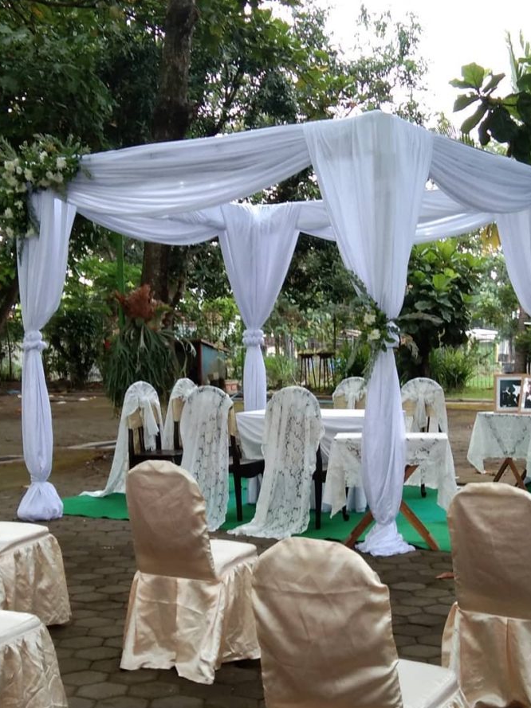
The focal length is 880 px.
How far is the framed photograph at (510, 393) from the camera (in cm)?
694.5
